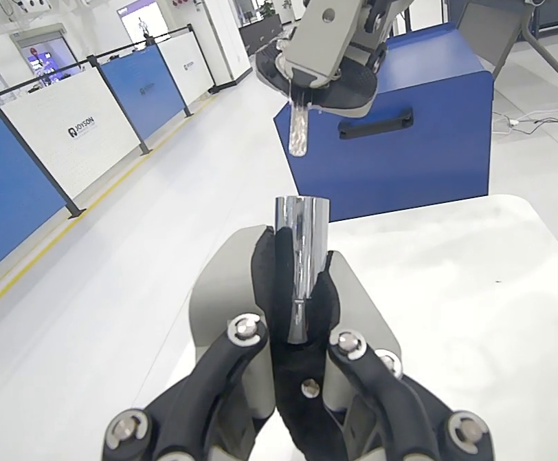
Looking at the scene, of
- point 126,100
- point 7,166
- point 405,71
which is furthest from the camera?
point 126,100

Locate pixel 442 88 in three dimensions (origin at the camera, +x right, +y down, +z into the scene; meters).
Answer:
(0.288, -0.250, 0.575)

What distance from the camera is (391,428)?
6.2 centimetres

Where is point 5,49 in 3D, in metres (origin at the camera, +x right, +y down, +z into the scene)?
(-3.680, -2.443, 4.594)

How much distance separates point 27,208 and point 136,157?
1686mm

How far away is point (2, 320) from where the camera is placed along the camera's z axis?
215.0cm

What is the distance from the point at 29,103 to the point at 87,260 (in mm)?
1720

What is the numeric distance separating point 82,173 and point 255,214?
7.796 ft

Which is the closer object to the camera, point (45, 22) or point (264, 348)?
point (264, 348)

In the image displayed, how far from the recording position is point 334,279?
0.368ft

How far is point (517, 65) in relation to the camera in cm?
285.2

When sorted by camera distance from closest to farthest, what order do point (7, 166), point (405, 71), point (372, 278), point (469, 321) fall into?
point (469, 321) < point (372, 278) < point (405, 71) < point (7, 166)

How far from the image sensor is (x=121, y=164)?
424.8cm

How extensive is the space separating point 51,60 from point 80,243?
3.952m

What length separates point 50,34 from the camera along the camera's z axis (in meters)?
5.122

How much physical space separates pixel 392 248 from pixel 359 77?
1.506ft

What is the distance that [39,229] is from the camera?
3003 mm

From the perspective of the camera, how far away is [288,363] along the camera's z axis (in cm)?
10.9

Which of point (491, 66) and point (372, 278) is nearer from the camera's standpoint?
point (372, 278)

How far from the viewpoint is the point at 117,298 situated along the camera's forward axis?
189.6 cm

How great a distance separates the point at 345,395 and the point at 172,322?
1625mm

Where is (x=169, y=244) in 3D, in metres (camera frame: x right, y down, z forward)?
(-0.720, 0.095, 2.215)

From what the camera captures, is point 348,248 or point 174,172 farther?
point 174,172
